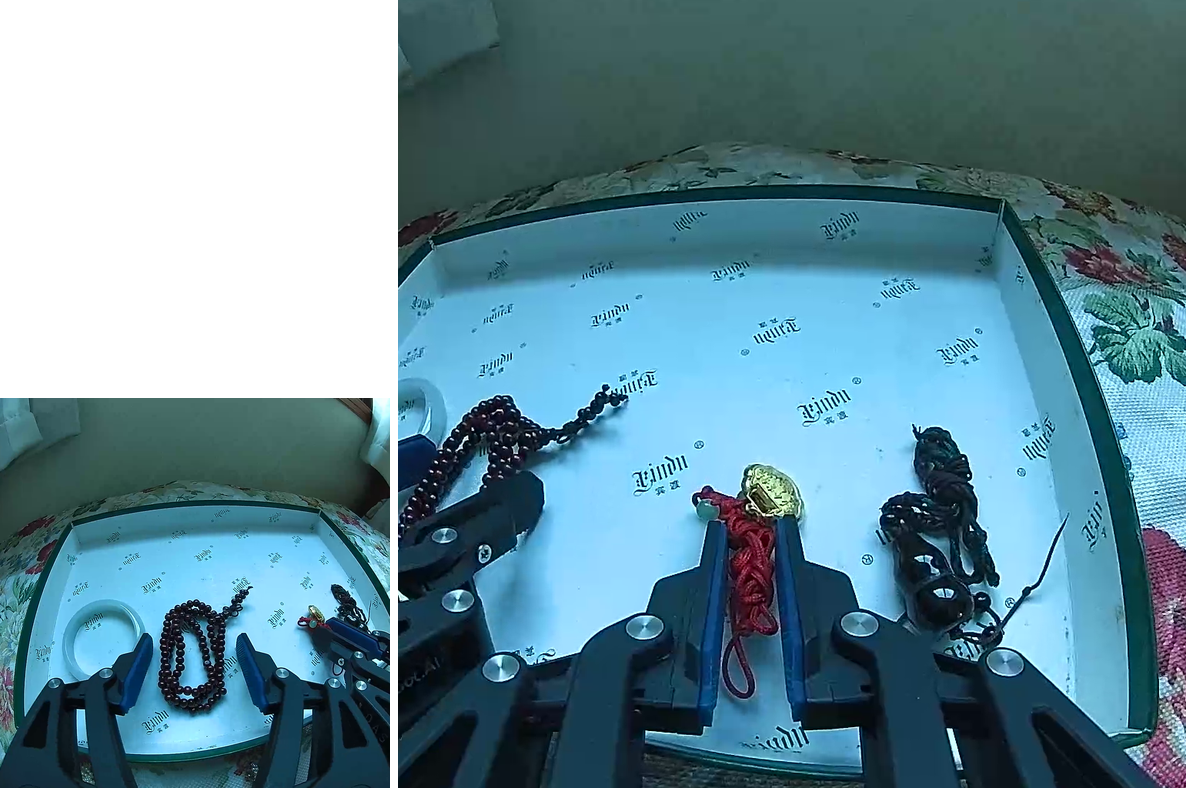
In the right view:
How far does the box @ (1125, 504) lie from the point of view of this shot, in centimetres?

9.1 centimetres

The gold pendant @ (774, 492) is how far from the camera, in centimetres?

13.1 centimetres

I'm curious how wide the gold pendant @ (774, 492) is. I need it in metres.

0.017 metres

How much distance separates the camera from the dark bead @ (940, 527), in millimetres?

122 millimetres

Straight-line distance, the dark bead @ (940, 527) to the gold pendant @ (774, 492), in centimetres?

4.8 centimetres

